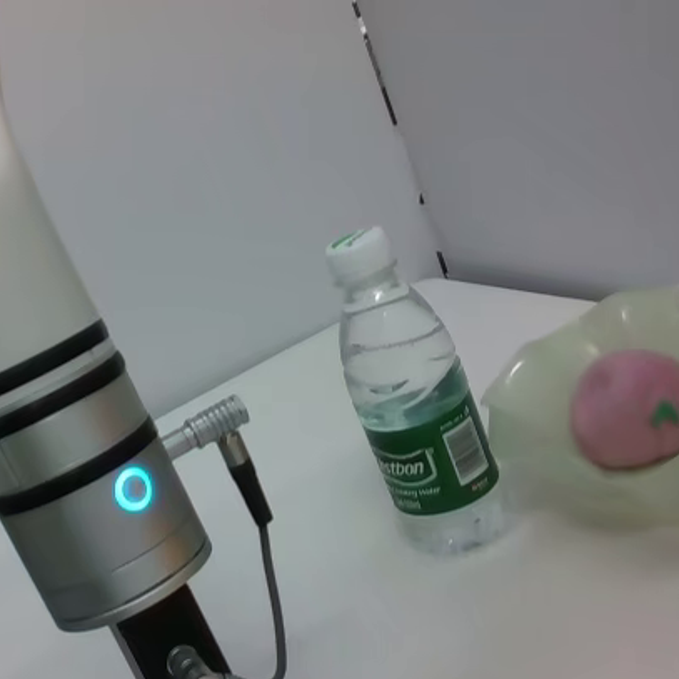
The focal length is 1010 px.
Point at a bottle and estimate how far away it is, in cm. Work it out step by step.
Position in the image: (404, 376)
Edges: (351, 236), (470, 548)
Apparent size = sqrt((470 - 351)^2 + (548 - 236)^2) = 334 px
True size: about 17.9 cm
Depth = focal length * true size / apparent size = 1010 * 17.9 / 334 = 54.1 cm
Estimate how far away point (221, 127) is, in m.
0.905
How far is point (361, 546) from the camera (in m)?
0.594
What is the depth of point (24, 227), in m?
0.321
